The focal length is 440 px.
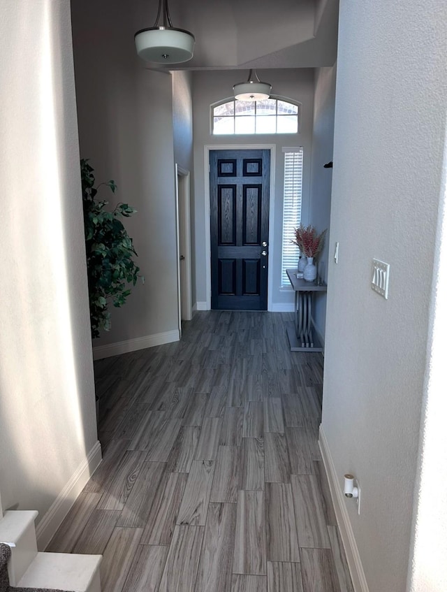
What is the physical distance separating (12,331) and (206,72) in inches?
201

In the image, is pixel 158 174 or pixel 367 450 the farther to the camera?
pixel 158 174

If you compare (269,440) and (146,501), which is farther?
(269,440)

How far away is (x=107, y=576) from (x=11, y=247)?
4.38 ft

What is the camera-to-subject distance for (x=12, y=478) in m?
1.67

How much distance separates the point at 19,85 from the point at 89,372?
1.42 metres

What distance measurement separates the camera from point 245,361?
13.8 feet

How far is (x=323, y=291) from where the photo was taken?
4.67 metres

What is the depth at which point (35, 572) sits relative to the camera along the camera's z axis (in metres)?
1.56

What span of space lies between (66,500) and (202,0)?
12.4 ft

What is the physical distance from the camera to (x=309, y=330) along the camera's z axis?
4648 mm

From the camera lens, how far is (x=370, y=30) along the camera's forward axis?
1606mm

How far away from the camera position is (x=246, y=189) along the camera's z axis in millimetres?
5957

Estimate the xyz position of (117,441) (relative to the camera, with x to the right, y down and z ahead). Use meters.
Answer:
(-0.66, 0.91, 2.77)

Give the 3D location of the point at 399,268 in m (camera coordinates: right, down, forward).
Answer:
(0.49, -0.08, 1.23)

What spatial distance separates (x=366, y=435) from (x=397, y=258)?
69cm

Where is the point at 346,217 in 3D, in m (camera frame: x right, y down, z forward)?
(0.56, -0.36, 2.02)

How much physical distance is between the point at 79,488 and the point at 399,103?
7.23 ft

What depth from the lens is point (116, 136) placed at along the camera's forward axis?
4164 millimetres

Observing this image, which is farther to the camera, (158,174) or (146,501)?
(158,174)

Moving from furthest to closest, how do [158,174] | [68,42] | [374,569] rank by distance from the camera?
[158,174] > [68,42] > [374,569]

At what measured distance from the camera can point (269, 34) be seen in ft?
11.8

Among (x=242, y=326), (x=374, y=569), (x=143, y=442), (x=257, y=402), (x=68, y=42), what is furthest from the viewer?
(x=242, y=326)
